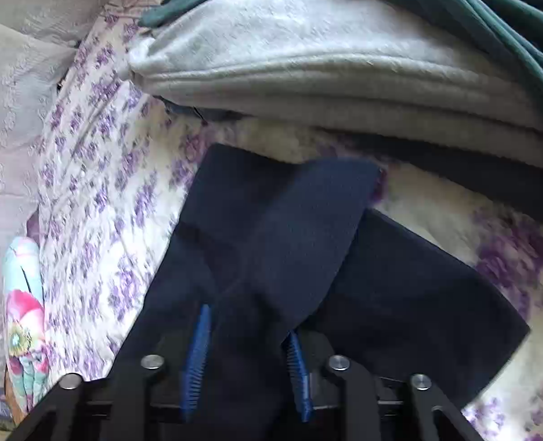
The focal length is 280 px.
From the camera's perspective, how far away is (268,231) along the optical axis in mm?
139

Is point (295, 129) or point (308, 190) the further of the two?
point (295, 129)

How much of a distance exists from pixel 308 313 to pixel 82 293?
385mm

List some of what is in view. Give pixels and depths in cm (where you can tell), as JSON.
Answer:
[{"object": "navy pant leg", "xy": [290, 225], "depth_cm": 13.5}, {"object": "sheet", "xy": [99, 186], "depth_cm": 38.3}, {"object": "grey folded blanket", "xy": [311, 62]}]

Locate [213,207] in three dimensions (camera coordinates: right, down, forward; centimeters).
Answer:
(-3.8, -0.9, 18.1)

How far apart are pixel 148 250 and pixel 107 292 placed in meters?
0.106

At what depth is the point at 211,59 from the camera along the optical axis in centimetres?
13.4

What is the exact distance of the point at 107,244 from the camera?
310 mm

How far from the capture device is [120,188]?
0.323 meters

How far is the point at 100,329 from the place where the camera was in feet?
0.902

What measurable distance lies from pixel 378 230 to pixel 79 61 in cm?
67.9

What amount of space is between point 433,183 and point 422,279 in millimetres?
42

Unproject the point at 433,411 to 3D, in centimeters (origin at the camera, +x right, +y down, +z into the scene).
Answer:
(4.6, 5.0, 5.2)

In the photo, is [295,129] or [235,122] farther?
[235,122]

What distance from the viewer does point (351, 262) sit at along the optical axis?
0.403ft

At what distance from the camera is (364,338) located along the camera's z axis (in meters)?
0.111

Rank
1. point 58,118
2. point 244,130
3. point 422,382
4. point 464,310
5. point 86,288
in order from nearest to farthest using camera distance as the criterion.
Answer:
point 422,382 → point 464,310 → point 244,130 → point 86,288 → point 58,118

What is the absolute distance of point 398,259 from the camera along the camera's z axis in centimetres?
11.1
